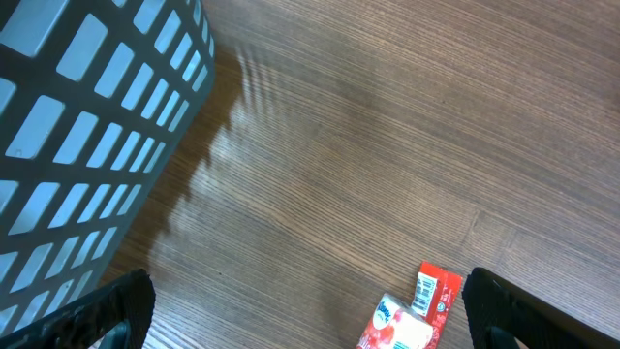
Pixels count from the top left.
> Which sits further from the lens, the spot at (380, 181) or the spot at (75, 180)?
the spot at (380, 181)
> camera to the spot at (590, 59) distance pls
A rough figure will do.
roughly 12 inches
> What's the depth of the spot at (588, 285) in this frame? A rough figure will do.
roughly 11 inches
> From the camera, how far is the spot at (121, 209)? A rough figure will do.
roughly 9 inches
> Can you tell if the spot at (561, 60) is more than 4.8 inches away from the camera?
yes
